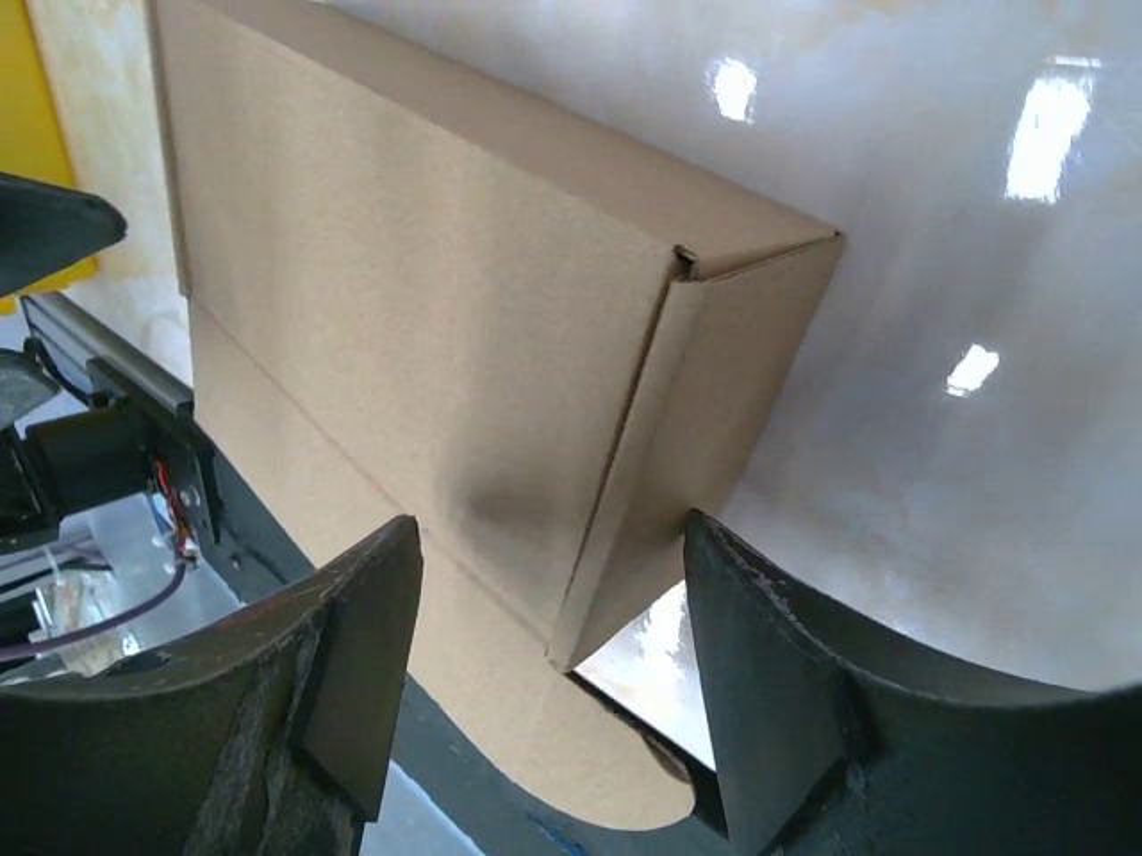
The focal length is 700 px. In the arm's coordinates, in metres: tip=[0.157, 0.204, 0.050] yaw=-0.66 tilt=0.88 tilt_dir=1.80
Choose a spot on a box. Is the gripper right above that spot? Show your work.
Box: pixel (482, 316)
Where the gripper would land: (553, 528)
Offset right in the image ≈ -0.005 m
Offset up in the image ≈ 0.047 m
Image right, in the arm's axes = (cos(yaw), sin(yaw)) = (cos(-0.66), sin(-0.66)) = (0.790, -0.613)
Image up, in the arm's axes = (-sin(yaw), cos(yaw)) = (0.613, 0.790)
Move = offset right × image right + offset up × image up = -0.005 × (0.790, -0.613) + 0.047 × (0.613, 0.790) = (0.025, 0.040) m
Target = tip + move = (0.157, 0.204) + (0.025, 0.040) = (0.182, 0.244) m
Length of the move = √(0.025² + 0.040²) = 0.047 m
Lined up (within 0.02 m)? 0.047 ≥ 0.02, so no
